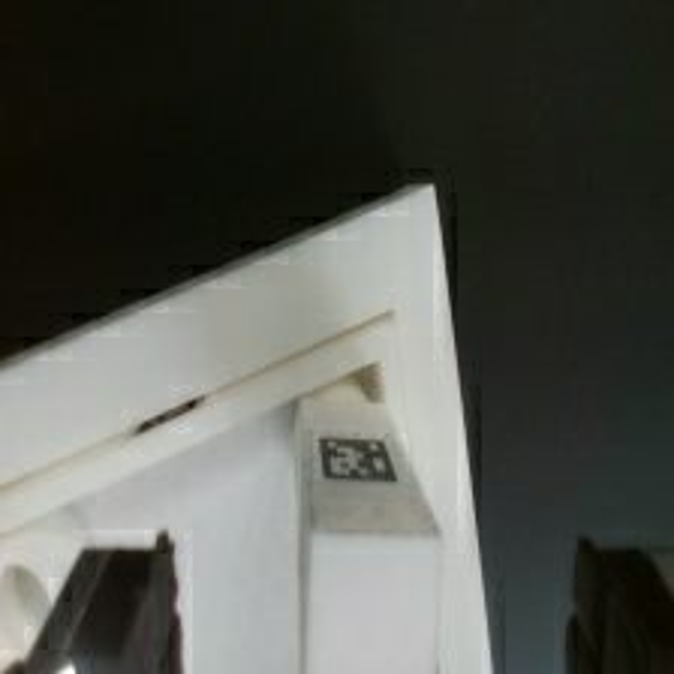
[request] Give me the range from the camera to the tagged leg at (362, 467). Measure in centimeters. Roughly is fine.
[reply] Estimated at 13 cm.
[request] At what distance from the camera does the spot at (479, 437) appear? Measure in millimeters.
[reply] The depth is 204 mm.
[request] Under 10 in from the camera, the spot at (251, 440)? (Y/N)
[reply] Y
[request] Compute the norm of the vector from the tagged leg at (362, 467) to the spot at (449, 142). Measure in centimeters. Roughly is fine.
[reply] Around 10 cm, point to point.
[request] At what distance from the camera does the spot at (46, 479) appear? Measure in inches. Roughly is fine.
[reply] Approximately 6 in.
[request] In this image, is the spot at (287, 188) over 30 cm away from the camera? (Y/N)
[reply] N
